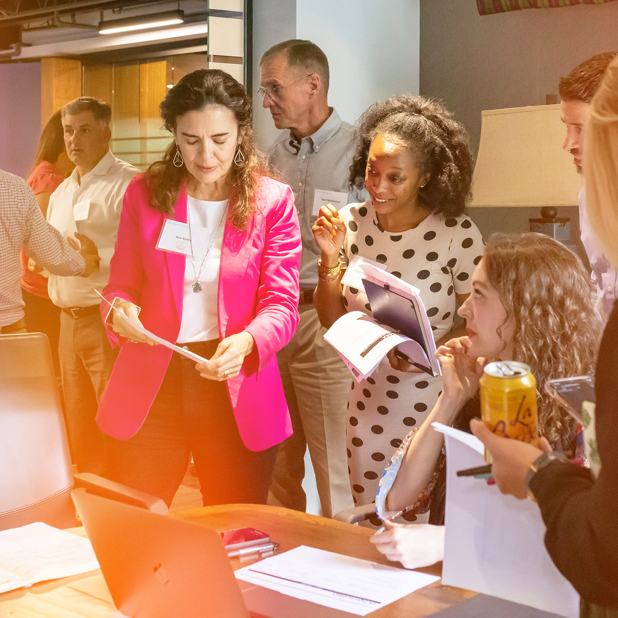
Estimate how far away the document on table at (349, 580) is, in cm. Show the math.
Endpoints: (235, 571), (439, 578)
Real span ≈ 31.5 cm
Span in pixels = √((439 − 235)² + (578 − 571)²) = 204 px
Focal length ≈ 770 px
Distance = focal length × real span / span in pixels = 770 × 31.5 / 204 = 118.9 cm
